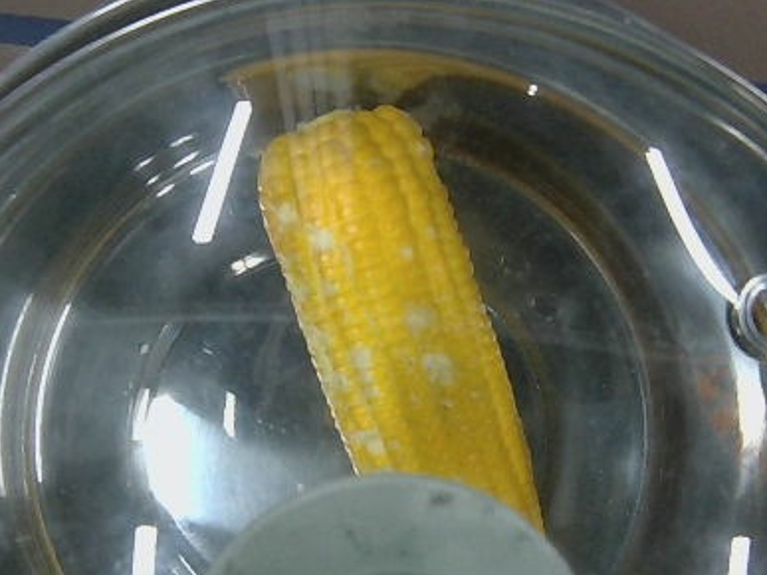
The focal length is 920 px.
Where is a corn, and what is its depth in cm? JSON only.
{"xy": [359, 215], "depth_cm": 22.3}
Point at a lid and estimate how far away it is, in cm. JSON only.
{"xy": [60, 391], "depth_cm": 24.3}
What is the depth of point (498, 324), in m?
0.273
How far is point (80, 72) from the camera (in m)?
0.174
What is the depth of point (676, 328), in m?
0.238
